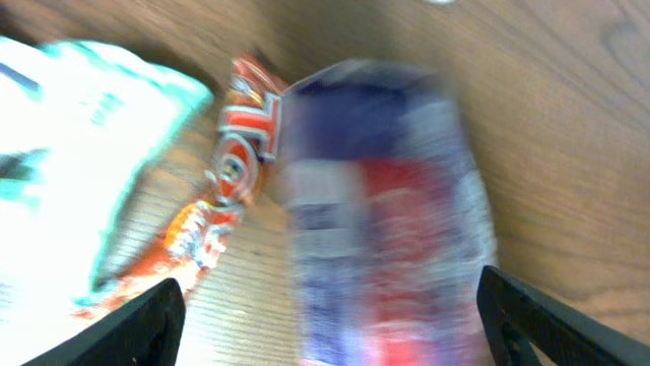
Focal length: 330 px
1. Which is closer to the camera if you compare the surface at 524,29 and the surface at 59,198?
Of the surface at 524,29 and the surface at 59,198, nearest the camera position is the surface at 59,198.
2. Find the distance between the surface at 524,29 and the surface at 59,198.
Measured point to point, the surface at 524,29 and the surface at 59,198 are 340 millimetres apart.
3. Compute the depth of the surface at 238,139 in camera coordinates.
From the lens, the surface at 238,139 is about 161 millimetres away.
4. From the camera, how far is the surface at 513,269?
Seen from the camera, the surface at 513,269 lies at a depth of 267 millimetres.
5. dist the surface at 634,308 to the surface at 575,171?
Between the surface at 634,308 and the surface at 575,171, the distance is 152 millimetres.
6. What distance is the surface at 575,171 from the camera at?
The surface at 575,171 is at a depth of 292 millimetres.
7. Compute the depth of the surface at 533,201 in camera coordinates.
From the viewpoint of this photo, the surface at 533,201 is 275 millimetres away.
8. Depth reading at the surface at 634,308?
In camera coordinates, the surface at 634,308 has a depth of 315 millimetres.
